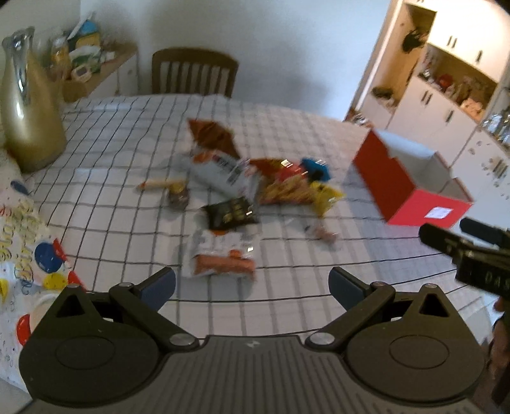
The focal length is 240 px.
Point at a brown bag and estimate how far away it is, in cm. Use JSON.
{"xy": [212, 134], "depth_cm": 40.0}
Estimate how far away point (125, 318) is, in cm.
7.4
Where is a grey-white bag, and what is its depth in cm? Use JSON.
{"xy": [220, 169], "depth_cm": 38.5}
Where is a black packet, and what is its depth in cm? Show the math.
Location: (231, 215)
Endpoints: (206, 221), (255, 208)
Span in pixels = sqrt((255 - 206)^2 + (221 - 208)^2) = 51 px
True span ≈ 7.7 cm
Distance = focal length * true span / span in pixels = 240 * 7.7 / 51 = 36.2 cm
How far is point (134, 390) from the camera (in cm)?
3.7
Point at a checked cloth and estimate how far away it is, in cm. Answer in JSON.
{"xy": [127, 134], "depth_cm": 45.7}
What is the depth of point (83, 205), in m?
0.32
